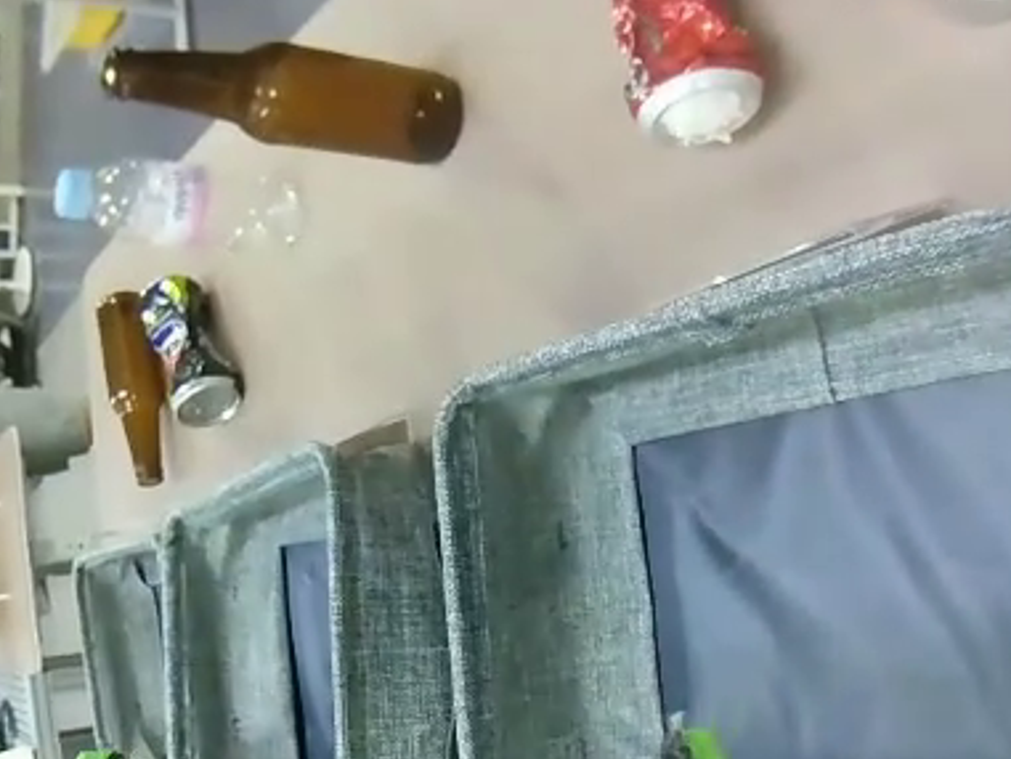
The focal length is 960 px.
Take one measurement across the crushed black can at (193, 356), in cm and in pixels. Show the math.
Actual span ~ 13.3 cm
Opposite edges: (167, 276), (216, 422)
Span in the image = sqrt((216 - 167)**2 + (422 - 276)**2) = 154 px
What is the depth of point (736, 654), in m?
0.37
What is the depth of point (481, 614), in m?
0.40
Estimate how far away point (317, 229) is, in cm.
64.4
